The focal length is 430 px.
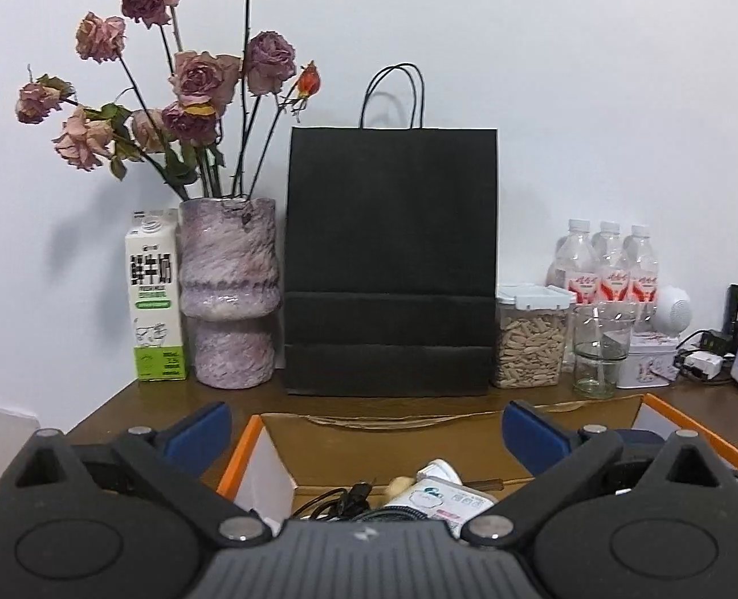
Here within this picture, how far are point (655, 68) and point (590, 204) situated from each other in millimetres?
312

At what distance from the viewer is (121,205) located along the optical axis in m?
0.59

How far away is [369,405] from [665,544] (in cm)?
45.8

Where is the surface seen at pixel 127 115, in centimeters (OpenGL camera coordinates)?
(-30.9, 23.5, -44.4)

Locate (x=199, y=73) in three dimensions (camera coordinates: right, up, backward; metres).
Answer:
(-0.167, 0.224, -0.354)

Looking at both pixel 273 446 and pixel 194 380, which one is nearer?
pixel 273 446

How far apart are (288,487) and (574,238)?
1.677ft

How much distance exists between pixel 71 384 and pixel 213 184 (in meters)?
0.50

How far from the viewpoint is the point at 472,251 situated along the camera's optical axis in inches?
19.24

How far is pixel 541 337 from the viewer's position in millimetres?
512

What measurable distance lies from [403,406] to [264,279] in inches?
8.91

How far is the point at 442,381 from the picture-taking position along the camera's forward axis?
1.672 ft

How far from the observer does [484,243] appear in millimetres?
486

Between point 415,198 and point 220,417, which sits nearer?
point 220,417

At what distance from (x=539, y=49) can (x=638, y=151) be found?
0.769 ft

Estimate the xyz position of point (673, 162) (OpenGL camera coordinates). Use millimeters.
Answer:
(534, 240, -576)

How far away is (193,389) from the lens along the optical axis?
51.2 cm

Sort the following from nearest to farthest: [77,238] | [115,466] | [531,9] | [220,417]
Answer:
[115,466], [220,417], [531,9], [77,238]

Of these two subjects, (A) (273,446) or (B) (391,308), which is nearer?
(A) (273,446)

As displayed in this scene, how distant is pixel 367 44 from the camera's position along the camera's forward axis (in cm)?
55.0

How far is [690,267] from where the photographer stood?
1.993 ft

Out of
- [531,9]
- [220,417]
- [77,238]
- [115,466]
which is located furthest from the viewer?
[77,238]

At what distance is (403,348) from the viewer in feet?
1.66
